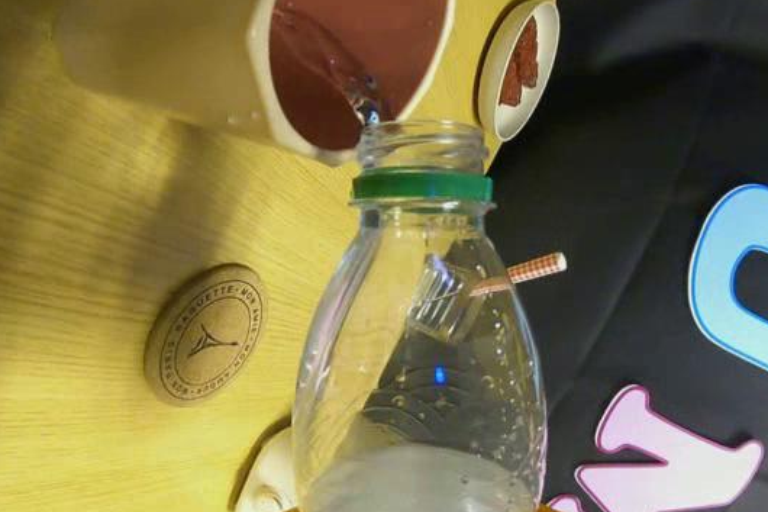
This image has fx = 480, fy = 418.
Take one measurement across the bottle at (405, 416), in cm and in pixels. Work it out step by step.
Physical span ≈ 5.5 cm
Edges: (294, 416), (544, 416)
Apparent span = 544 - 294 = 250 px
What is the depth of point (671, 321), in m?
0.60
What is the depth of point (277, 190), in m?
0.24
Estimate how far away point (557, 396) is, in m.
0.62
